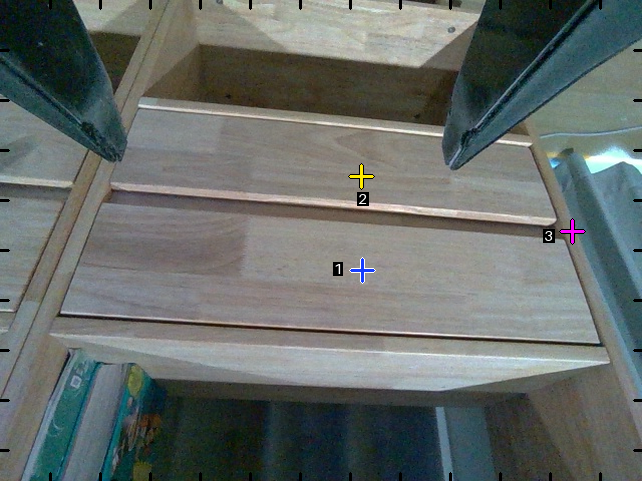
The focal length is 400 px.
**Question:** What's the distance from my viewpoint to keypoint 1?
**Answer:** That's 16.6 inches.

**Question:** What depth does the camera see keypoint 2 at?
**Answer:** Somewhere near 19.5 inches.

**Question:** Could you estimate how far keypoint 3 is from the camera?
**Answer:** Its depth is about 19.4 inches.

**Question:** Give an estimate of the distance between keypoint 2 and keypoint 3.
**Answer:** Around 10.6 inches, point to point.

